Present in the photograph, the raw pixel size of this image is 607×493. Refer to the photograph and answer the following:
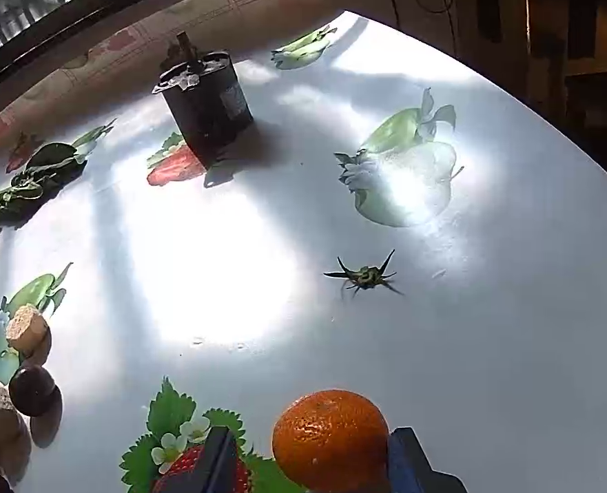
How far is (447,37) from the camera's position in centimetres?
121.1

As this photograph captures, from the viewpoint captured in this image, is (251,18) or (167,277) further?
(251,18)

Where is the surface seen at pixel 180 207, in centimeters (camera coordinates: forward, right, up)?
(26.5, -7.8, 2.7)

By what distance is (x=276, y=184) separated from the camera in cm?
25.3

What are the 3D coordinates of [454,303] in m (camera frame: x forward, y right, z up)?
(0.160, 0.060, -0.021)

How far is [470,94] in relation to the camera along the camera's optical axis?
0.208 metres

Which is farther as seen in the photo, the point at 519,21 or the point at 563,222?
the point at 519,21

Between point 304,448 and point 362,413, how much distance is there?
2.0 cm

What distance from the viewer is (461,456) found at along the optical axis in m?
0.118

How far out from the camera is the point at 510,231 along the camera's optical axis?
6.41 inches

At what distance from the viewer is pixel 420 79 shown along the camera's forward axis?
248 millimetres

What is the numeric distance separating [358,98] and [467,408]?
23.2 centimetres

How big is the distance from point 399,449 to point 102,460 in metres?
0.130

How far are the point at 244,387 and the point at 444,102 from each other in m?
0.185

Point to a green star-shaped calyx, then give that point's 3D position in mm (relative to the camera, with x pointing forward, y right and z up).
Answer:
(363, 276), at (183, 26, -13)

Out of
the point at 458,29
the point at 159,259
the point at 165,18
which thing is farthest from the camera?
the point at 458,29

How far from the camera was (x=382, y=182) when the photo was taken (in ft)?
0.733

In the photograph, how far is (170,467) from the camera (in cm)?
14.1
